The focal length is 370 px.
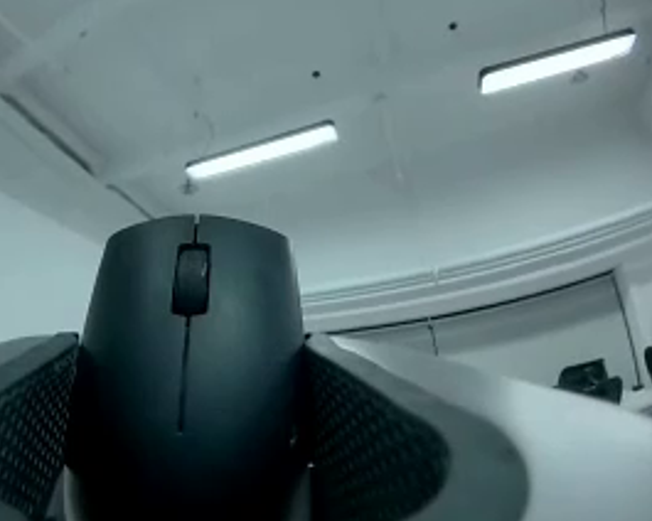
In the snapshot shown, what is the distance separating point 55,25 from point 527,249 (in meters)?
4.033

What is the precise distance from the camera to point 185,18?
2.046m

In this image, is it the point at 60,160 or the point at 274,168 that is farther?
the point at 274,168

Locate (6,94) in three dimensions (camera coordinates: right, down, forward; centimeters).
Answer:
(-267.2, -131.0, 214.9)

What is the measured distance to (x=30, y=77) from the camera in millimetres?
2148

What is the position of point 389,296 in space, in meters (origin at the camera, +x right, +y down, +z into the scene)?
(0.579, 0.325, 3.634)

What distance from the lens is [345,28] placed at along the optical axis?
2.405m

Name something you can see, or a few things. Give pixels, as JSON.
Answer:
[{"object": "black mouse", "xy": [188, 406]}]

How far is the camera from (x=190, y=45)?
89.37 inches

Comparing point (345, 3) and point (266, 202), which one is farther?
point (266, 202)

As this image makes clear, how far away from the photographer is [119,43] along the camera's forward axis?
2.092 meters

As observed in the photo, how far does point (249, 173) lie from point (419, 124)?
1766mm

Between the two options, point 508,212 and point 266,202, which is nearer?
point 508,212

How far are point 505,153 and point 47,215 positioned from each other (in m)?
4.295

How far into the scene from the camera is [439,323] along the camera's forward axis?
3.937 m

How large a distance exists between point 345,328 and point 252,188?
180.0 cm

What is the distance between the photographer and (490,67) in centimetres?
227.2

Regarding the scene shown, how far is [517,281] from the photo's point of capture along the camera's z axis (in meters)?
3.464
